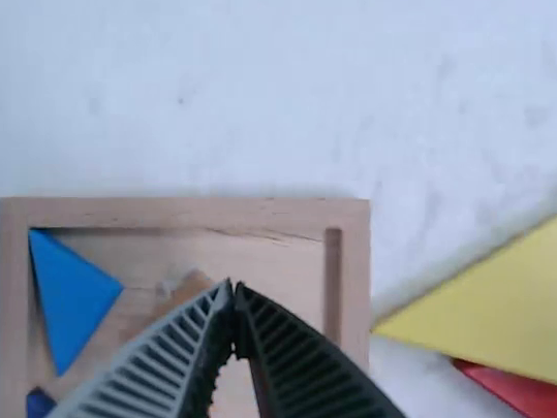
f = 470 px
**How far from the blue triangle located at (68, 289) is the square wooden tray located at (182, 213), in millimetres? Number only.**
42

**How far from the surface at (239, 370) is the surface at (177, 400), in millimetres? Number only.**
71

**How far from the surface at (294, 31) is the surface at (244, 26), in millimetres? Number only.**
17

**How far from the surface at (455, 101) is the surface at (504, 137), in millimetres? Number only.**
21

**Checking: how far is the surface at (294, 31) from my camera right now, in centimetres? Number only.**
15.8

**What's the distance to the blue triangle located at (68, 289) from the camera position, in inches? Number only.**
5.6

